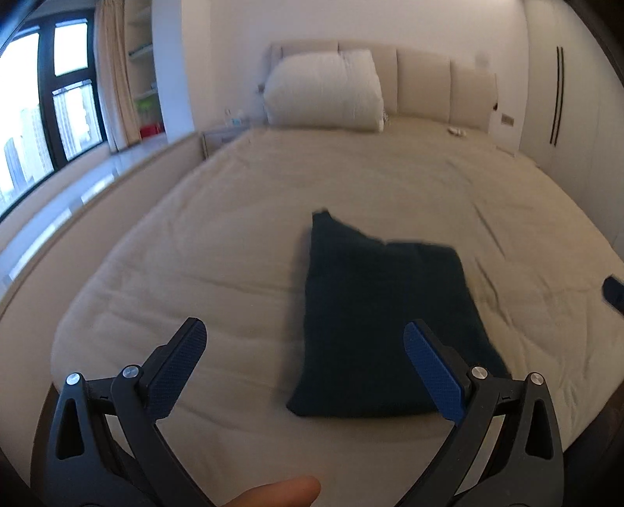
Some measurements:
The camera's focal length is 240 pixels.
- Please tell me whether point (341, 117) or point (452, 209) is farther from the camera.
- point (341, 117)
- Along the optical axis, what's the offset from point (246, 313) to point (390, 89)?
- approx. 50.5in
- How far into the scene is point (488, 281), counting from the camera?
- approx. 12.1in
